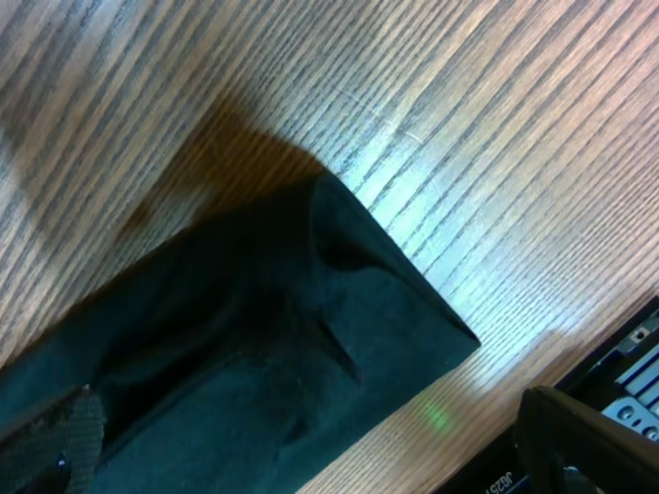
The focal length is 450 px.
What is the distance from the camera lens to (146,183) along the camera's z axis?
14.1 centimetres

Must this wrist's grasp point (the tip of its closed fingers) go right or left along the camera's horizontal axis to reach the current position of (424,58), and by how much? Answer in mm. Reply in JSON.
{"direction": "right", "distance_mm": 37}

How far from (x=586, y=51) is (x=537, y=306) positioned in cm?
12.1

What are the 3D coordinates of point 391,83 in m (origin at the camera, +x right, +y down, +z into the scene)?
(0.021, -0.055, 0.151)

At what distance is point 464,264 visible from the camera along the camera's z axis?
7.89 inches

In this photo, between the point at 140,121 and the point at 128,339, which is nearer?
the point at 140,121

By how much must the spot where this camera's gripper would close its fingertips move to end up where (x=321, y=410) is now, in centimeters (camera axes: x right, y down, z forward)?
(0.1, 3.9, 10.6)

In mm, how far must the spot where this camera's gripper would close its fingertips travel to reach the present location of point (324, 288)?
81

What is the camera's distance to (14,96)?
4.66 inches

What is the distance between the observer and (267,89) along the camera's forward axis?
13.9 cm

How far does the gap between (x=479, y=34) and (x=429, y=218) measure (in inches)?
2.70

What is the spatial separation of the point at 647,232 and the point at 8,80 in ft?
0.898

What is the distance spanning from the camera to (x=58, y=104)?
0.403 feet

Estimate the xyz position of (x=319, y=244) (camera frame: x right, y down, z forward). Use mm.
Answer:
(-4, -1, 165)

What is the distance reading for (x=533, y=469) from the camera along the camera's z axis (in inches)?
3.62

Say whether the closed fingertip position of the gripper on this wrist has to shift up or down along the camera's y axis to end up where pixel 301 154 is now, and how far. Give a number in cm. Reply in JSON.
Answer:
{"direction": "up", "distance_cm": 6.6}

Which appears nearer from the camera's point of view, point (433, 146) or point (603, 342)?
point (433, 146)

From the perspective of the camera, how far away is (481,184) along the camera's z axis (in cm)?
18.3

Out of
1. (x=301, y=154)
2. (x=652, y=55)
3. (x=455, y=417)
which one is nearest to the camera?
(x=301, y=154)

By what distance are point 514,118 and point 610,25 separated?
0.046m

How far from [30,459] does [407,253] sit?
0.479 feet

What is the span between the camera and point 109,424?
0.174m

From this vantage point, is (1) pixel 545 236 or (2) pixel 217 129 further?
(1) pixel 545 236

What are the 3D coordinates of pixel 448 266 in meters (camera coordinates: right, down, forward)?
(0.052, 0.009, 0.198)

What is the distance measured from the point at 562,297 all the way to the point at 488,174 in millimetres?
93

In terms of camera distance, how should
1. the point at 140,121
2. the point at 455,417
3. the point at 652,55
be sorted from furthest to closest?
1. the point at 455,417
2. the point at 652,55
3. the point at 140,121

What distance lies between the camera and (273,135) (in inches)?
5.77
